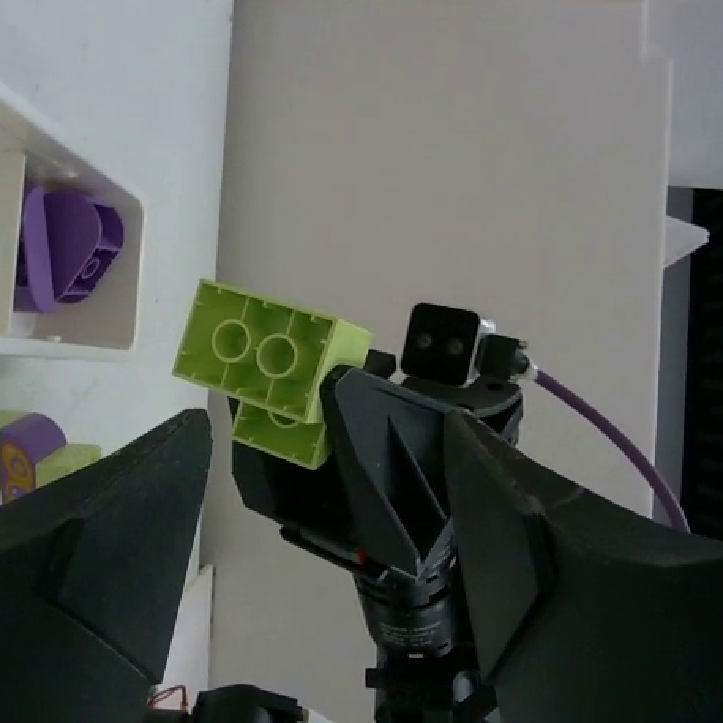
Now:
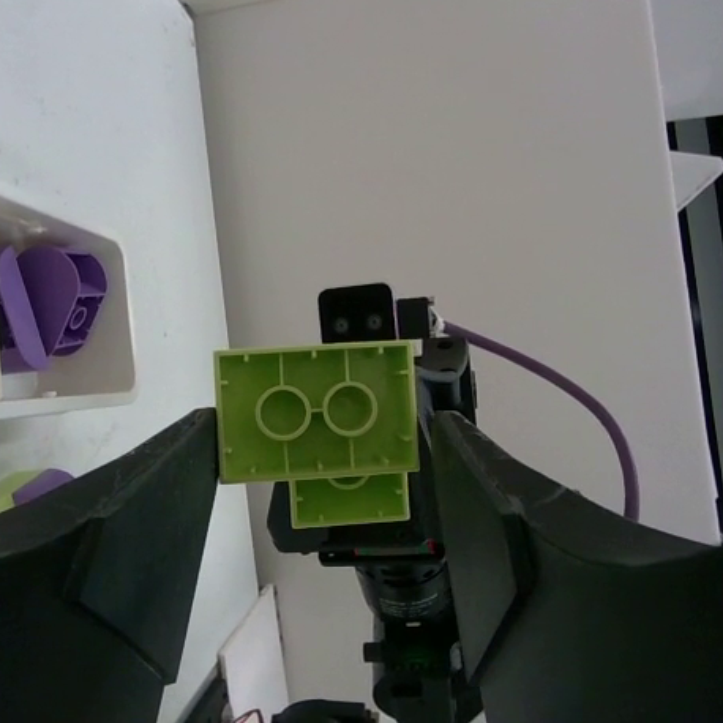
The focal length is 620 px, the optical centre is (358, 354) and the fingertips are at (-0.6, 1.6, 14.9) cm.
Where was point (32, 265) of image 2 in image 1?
[56, 209]
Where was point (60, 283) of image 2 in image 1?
[81, 231]
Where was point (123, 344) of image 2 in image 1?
[128, 303]
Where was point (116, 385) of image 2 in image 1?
[113, 342]
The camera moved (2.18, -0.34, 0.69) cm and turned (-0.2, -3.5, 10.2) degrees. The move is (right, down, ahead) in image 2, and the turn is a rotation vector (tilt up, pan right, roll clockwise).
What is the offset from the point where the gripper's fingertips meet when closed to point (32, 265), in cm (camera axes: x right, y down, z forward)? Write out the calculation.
In image 1: (56, 209)
Lens distortion: small
With the camera's turn undone = (56, 209) rotated by (0.2, 3.5, -10.2) degrees = (81, 262)
Disparity in x = 81 − 32 = 49 px
Pixels from centre = 81 − 358 = -277 px
Depth = (focal length × move right − pixels from centre × move ahead) ÷ disparity = (620 × 2.18 − (-277) × 0.69) ÷ 49 = (1351.6 − (-191.13)) ÷ 49 = 1542.73 ÷ 49 = 31.5 cm
Right of the camera ≈ -16.8 cm
Down from the camera ≈ -4.5 cm
Offset = (right, down, depth) − fingertips = (-16.8, -4.5, 31.5) − (-0.6, 1.6, 14.9) = (-16.2, -6.1, 16.6) cm
If I closed now, would that point be between the fingertips? no
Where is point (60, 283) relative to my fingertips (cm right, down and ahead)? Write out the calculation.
In image 1: (81, 231)
Lens distortion: small
With the camera's turn undone = (81, 231) rotated by (0.2, 3.5, -10.2) degrees = (108, 278)
Disparity in x = 108 − 60 = 48 px
Pixels from centre = 108 − 358 = -250 px
Depth = (focal length × move right − pixels from centre × move ahead) ÷ disparity = (620 × 2.18 − (-250) × 0.69) ÷ 48 = (1351.6 − (-172.5)) ÷ 48 = 1524.1 ÷ 48 = 31.8 cm
Right of the camera ≈ -15.4 cm
Down from the camera ≈ -3.7 cm
Offset = (right, down, depth) − fingertips = (-15.4, -3.7, 31.8) − (-0.6, 1.6, 14.9) = (-14.8, -5.3, 16.9) cm
If I closed now, would that point be between the fingertips? no
